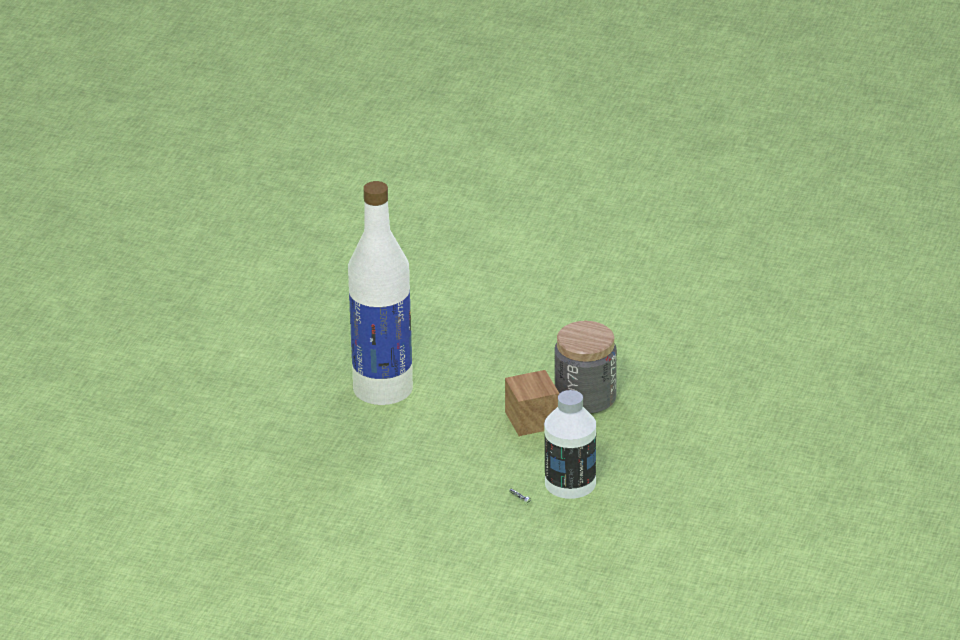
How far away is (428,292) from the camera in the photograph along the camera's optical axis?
4652 mm

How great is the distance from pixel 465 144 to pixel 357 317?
634 mm

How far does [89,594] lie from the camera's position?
414.4cm

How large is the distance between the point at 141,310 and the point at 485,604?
0.763m

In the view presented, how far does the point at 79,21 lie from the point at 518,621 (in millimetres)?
1549

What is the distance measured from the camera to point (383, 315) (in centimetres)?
436.9

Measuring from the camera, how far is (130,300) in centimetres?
464.7

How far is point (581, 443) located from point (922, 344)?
1.810 feet

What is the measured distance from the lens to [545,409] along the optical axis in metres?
4.378

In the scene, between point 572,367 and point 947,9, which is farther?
point 947,9

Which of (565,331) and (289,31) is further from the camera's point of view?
(289,31)

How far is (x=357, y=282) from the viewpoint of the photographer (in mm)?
4352

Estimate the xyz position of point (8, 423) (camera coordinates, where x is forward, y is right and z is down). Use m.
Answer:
(4.426, -0.592, 0.130)

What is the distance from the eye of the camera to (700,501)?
427.4 centimetres

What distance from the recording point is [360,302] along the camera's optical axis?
436.7 centimetres

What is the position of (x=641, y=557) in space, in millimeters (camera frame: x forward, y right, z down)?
(4186, 192, 282)

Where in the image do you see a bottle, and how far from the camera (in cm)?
(380, 307), 436.2 cm
